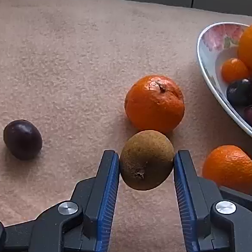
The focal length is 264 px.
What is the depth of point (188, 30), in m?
0.295
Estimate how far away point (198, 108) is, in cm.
21.3
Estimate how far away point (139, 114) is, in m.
0.169
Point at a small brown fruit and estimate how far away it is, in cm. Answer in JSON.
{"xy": [146, 164], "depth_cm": 11.6}
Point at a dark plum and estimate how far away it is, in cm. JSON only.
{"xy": [22, 139], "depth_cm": 13.6}
